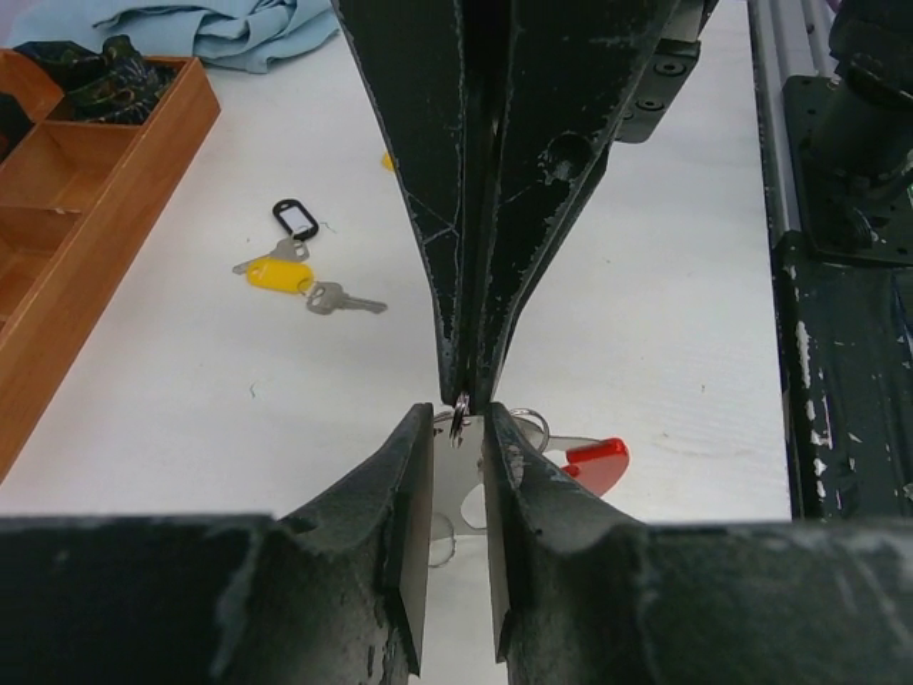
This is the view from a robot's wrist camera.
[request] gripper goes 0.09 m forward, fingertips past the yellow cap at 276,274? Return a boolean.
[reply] False
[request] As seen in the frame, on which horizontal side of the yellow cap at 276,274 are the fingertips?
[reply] Right.
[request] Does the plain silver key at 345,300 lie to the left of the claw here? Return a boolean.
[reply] True
